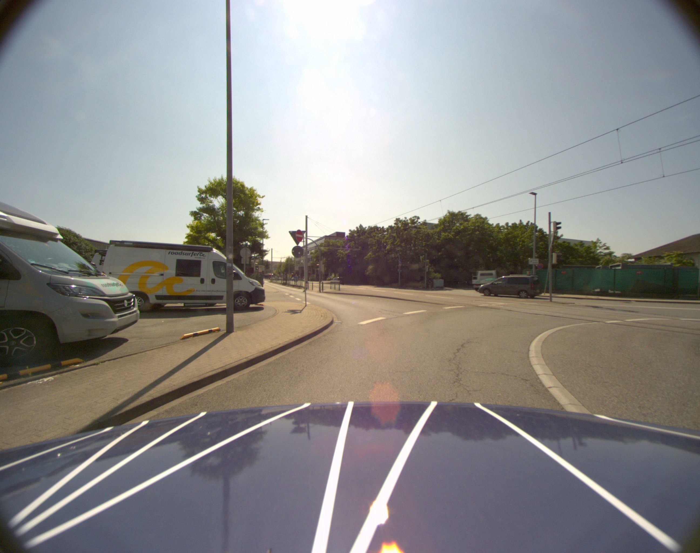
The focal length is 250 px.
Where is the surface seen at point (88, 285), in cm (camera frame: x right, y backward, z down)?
(-508, -476, 12)

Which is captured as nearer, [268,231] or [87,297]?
[87,297]

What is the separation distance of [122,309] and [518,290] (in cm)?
2234

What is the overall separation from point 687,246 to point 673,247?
327cm

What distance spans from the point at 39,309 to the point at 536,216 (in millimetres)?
29407

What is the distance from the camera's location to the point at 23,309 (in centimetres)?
357

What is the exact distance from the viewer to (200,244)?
30596 mm

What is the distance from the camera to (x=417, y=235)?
35703 mm

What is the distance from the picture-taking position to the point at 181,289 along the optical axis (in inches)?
365

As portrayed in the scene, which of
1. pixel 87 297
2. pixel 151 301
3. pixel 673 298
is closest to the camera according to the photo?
pixel 87 297

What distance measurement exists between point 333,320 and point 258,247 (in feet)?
84.8

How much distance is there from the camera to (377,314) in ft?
37.3

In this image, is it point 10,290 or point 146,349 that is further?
point 146,349

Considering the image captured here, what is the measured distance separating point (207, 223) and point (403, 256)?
1113 inches

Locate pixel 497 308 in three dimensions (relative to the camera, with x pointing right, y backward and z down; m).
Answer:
(7.80, -13.13, 1.57)

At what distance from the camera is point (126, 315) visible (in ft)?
16.5

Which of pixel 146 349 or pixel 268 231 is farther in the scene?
pixel 268 231

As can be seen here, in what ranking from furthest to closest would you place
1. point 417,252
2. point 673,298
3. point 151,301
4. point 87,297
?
1. point 417,252
2. point 673,298
3. point 151,301
4. point 87,297

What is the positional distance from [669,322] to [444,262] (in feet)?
113

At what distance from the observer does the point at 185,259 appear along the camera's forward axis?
9.36 metres

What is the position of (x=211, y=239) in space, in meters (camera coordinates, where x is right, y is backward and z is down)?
(-17.59, -30.97, -4.97)

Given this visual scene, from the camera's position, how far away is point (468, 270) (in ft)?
125

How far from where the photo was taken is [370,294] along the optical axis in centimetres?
2201
